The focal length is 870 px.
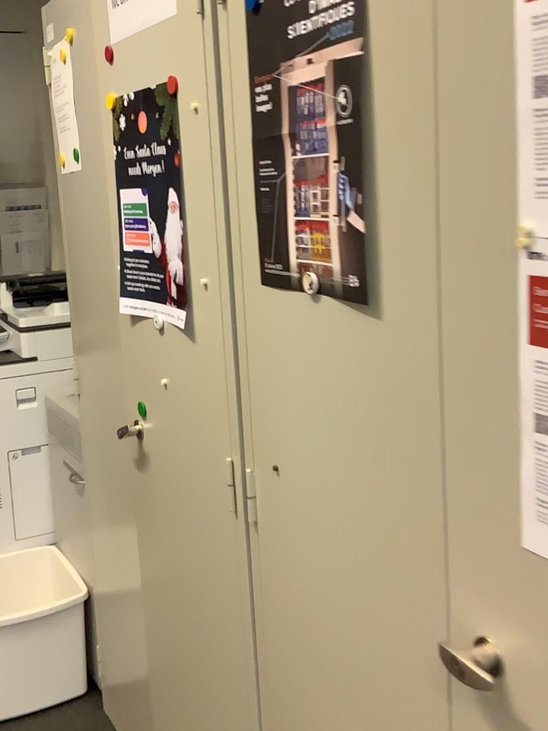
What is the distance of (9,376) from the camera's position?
268 cm

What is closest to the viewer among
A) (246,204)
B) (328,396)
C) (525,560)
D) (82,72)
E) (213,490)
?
(525,560)

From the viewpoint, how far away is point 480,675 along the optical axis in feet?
3.08

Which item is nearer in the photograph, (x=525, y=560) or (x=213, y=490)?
(x=525, y=560)

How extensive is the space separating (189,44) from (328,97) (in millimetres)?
406

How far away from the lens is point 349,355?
3.54 ft

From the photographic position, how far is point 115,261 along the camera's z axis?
1.75m

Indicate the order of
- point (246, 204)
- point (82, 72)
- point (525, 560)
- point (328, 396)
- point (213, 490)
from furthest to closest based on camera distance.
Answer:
point (82, 72) → point (213, 490) → point (246, 204) → point (328, 396) → point (525, 560)

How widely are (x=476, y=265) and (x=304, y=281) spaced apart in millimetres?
322

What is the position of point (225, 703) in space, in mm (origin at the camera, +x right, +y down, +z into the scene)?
(-88, 612, 1621)

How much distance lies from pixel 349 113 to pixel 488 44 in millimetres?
244

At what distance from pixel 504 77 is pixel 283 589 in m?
0.84

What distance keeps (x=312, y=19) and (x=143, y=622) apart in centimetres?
141

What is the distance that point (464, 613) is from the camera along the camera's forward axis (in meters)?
0.95

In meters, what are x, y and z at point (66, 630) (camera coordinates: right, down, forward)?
(-0.58, 0.74, 2.45)

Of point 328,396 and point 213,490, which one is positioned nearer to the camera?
point 328,396

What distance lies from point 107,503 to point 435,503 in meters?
1.24

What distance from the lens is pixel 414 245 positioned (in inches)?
36.6

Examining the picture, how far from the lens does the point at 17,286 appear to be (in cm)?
282

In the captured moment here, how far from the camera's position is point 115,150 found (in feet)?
5.45

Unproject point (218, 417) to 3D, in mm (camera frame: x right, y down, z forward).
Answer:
(-93, 85, 1453)

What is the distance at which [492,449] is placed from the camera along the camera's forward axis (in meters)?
0.86
